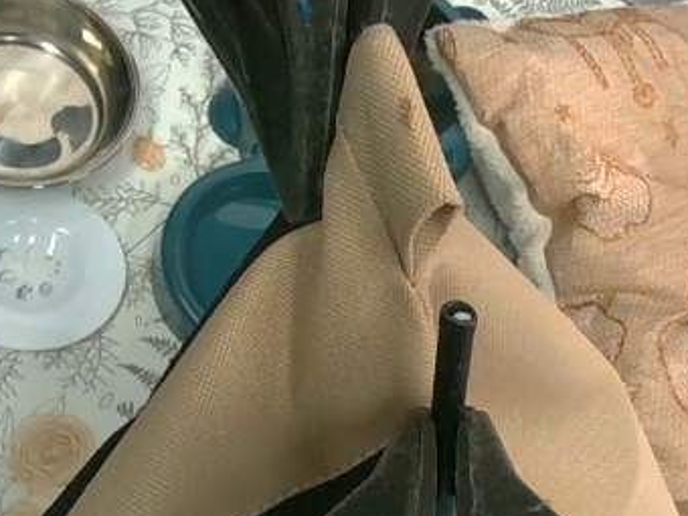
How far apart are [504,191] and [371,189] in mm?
346

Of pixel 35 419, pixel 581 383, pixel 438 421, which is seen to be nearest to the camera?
pixel 438 421

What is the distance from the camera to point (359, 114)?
0.453 ft

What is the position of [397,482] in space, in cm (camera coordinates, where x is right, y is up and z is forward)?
(0.7, -3.0, 10.3)

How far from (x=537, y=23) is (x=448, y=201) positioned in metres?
0.381

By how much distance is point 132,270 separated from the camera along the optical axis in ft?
1.497

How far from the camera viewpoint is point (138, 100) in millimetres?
450

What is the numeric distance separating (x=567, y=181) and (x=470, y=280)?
0.305 meters

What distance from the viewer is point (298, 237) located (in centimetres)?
16.0

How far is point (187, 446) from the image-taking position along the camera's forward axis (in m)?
0.155

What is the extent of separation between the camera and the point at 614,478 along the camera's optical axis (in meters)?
0.198

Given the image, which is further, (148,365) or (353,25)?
(148,365)

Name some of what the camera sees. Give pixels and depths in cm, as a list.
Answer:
- thin black pole [452,338]: 12.9 cm

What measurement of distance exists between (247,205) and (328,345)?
330mm

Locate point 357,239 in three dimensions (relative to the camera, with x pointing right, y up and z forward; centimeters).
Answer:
(0.3, 0.3, 14.4)

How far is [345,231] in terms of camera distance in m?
0.146

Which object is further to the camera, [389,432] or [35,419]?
[35,419]

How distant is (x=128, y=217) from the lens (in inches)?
18.29
